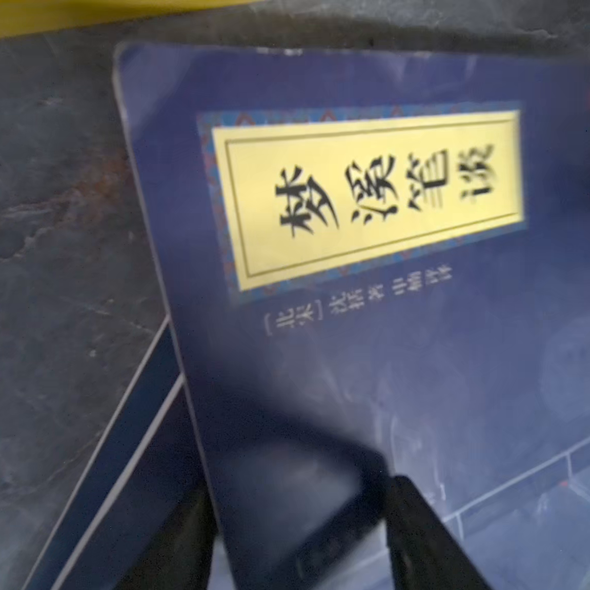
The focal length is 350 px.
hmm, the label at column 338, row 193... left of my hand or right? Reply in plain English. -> Relative to the end effector, the label at column 338, row 193 falls on the right.
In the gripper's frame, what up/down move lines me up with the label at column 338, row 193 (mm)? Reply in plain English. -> In gripper coordinates, the vertical correction needed to align with the label at column 338, row 193 is 73 millimeters up.
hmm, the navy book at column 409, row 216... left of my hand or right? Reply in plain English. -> Relative to the end effector, the navy book at column 409, row 216 falls on the right.
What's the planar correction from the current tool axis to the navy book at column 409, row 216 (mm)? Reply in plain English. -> To line the gripper up with the navy book at column 409, row 216 in its own frame, it should move 31 millimeters to the right and 66 millimeters up.
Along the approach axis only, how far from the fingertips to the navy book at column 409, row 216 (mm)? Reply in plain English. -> Counting only the direction the gripper points, the navy book at column 409, row 216 is ahead of the jaw tips by 29 millimeters.
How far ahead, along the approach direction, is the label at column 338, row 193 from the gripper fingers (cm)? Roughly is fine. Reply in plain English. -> The approach-axis offset between the TCP and the label at column 338, row 193 is 2 centimeters.
